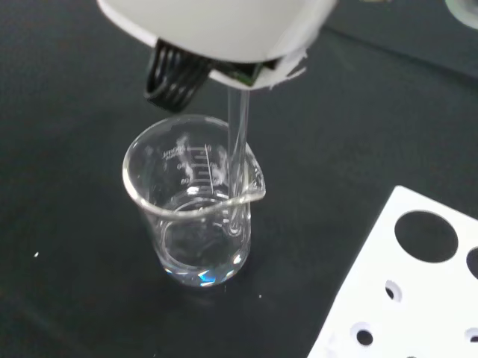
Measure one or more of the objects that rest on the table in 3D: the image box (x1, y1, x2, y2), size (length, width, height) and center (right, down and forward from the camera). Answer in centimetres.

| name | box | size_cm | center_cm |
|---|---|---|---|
| clear glass beaker | [122, 115, 265, 286] | [6.5, 6.4, 9.7] | [-2.5, 2.0, 27.8] |

